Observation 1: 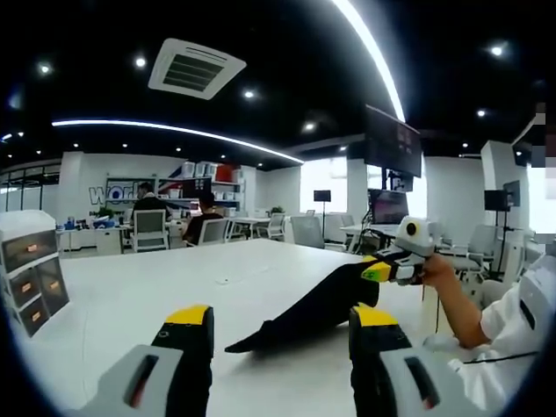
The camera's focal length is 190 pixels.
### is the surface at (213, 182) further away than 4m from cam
Yes.

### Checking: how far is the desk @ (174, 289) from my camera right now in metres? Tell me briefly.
The photo places the desk @ (174, 289) at a depth of 0.47m.

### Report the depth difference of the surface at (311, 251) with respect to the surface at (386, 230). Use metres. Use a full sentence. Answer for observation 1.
The depth of the surface at (311, 251) exceeds that of the surface at (386, 230) by 0.19m.

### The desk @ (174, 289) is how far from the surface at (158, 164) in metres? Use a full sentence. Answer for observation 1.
The 3D distance between the surface at (158, 164) and the desk @ (174, 289) comes to 5.21m.

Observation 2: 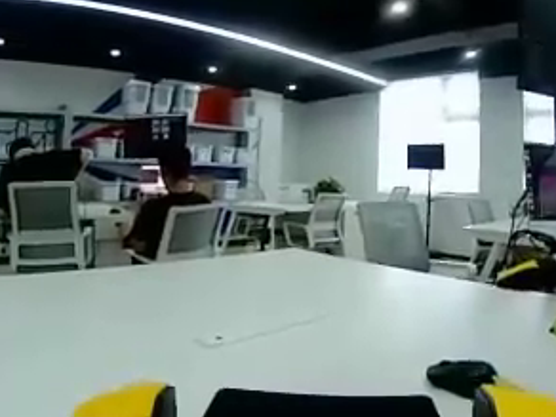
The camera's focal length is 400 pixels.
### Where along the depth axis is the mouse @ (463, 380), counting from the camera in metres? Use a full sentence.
Relative to the camera, the mouse @ (463, 380) sits at a depth of 0.42m.

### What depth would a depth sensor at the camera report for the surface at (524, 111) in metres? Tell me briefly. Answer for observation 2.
The surface at (524, 111) appears at a camera distance of 4.33m.

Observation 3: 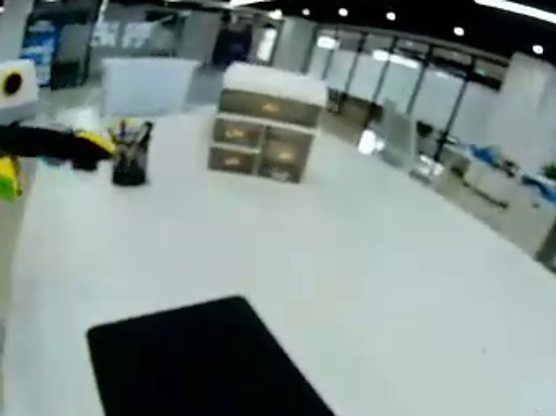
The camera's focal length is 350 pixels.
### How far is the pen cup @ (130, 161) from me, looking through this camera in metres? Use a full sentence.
Seen from the camera, the pen cup @ (130, 161) lies at a depth of 0.68m.

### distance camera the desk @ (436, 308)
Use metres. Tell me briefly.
The desk @ (436, 308) sits 0.49m from the camera.

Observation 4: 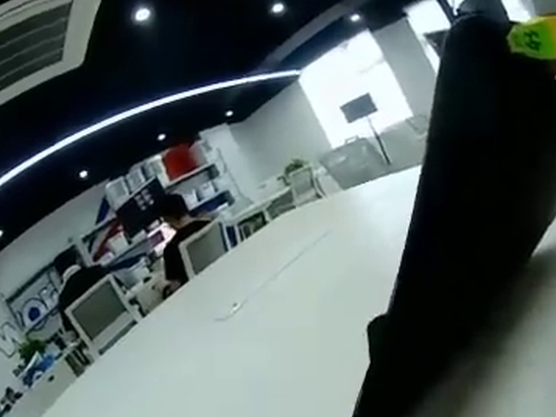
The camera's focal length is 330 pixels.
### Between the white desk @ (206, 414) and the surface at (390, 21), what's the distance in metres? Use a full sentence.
The white desk @ (206, 414) and the surface at (390, 21) sit about 5.57m from each other.

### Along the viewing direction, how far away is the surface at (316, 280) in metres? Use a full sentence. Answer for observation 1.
The distance between the lens and the surface at (316, 280) is 0.61m.

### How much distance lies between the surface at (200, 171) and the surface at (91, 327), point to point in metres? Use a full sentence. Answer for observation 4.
The direct distance between the surface at (200, 171) and the surface at (91, 327) works out to 4.04m.

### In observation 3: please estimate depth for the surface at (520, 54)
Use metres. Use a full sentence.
The distance between the lens and the surface at (520, 54) is 4.02m.

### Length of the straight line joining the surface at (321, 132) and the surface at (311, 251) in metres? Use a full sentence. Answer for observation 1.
The surface at (311, 251) lies at a distance from the surface at (321, 132) of about 3.67m.

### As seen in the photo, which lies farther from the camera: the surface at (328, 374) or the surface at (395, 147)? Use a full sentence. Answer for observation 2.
Checking the surface at (328, 374) against the surface at (395, 147), the farther from the camera turns out to be the surface at (395, 147).

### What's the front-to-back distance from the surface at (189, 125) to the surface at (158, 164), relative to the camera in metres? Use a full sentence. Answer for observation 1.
The distance from the camera to the surface at (158, 164) exceeds that to the surface at (189, 125) by 0.86m.

